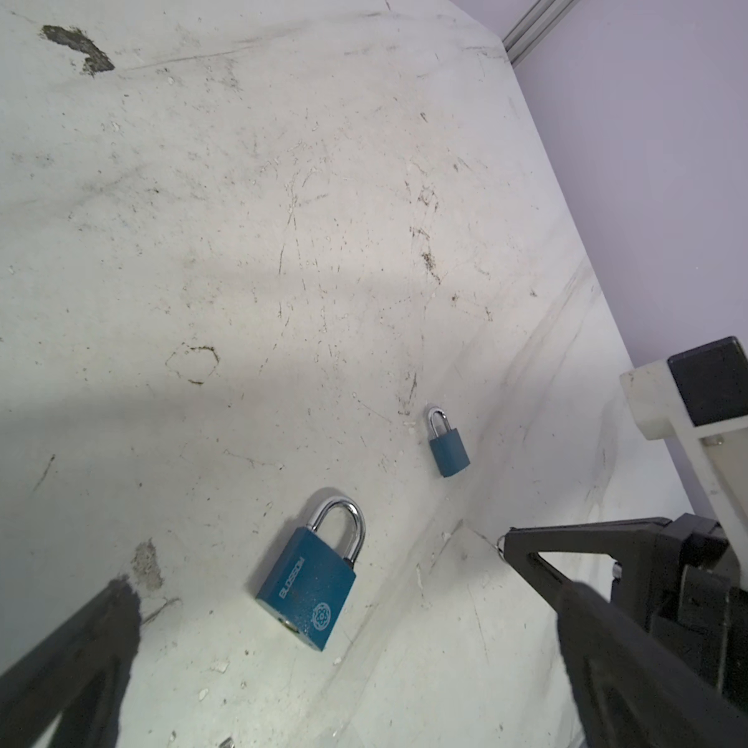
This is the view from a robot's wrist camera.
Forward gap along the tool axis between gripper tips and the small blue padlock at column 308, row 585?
Close to 6.6 centimetres.
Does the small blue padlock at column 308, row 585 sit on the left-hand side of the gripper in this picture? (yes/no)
yes
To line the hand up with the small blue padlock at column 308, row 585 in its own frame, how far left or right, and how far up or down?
You'd move 1.8 centimetres left and 7.7 centimetres down.
